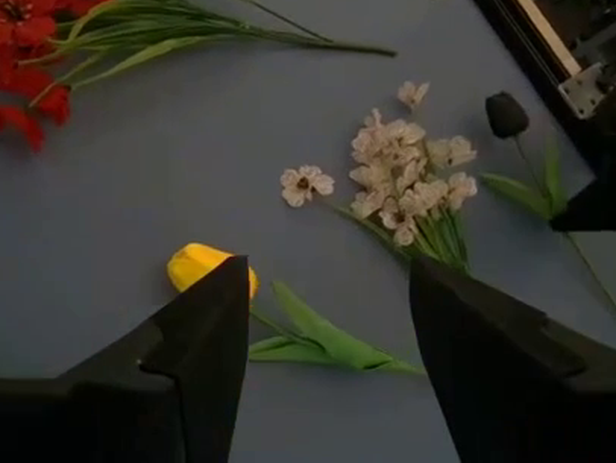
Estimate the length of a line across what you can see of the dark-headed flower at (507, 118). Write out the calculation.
Real size ≈ 4.5 cm
Opposite edges: (495, 94), (516, 136)
Apparent size = √((516 - 495)² + (136 - 94)²) = 47 px
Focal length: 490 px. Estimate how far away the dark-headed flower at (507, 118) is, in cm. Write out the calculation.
Depth = focal length × real size / apparent size = 490 × 4.5 / 47 = 46.9 cm
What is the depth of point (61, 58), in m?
0.244
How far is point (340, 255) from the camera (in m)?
0.326
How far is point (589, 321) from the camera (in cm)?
45.2
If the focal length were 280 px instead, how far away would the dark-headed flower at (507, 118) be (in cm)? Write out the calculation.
Depth = focal length × real size / apparent size = 280 × 4.5 / 47 = 26.8 cm
